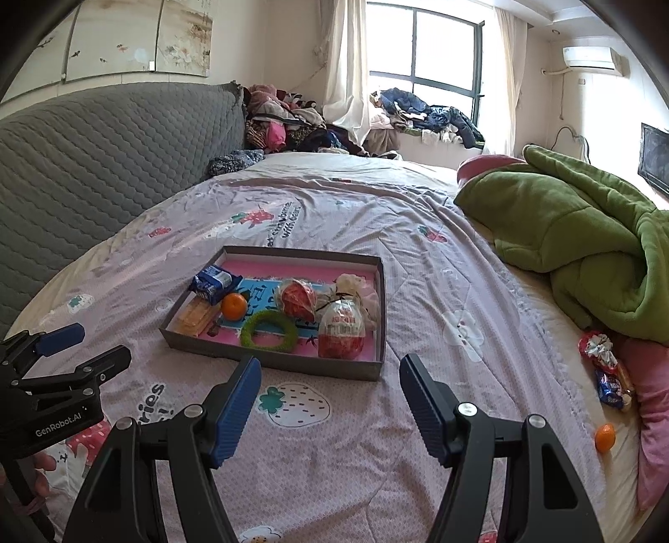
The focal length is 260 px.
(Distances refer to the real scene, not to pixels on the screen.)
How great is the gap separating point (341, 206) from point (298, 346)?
47.7 cm

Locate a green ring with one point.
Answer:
[270, 330]

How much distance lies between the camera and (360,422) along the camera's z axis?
0.240 m

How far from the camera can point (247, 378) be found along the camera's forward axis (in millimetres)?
100

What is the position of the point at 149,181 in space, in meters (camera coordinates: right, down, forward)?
(-0.740, -0.447, 0.771)

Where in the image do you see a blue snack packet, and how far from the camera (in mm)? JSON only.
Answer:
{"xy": [214, 283], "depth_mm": 335}

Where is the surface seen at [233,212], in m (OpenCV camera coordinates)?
(-0.271, -0.219, 0.649)

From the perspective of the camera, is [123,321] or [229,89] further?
[229,89]

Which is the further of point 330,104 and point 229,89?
point 330,104

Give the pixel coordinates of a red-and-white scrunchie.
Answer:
(598,347)

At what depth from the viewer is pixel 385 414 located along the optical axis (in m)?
0.248

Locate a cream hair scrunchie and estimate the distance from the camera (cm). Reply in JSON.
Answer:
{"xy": [356, 286], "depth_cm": 34.8}

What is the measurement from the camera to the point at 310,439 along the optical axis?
221mm

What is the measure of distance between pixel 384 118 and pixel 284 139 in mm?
1240

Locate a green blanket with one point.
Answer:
[586,234]

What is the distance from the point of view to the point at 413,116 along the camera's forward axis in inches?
87.13

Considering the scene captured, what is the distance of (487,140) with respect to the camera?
2.222 metres

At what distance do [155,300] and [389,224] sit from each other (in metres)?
0.531

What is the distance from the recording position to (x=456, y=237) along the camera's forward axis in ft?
1.879

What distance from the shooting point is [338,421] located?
0.788ft

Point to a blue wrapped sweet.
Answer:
[611, 389]

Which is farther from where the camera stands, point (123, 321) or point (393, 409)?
point (123, 321)

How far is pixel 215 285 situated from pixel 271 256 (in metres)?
0.153
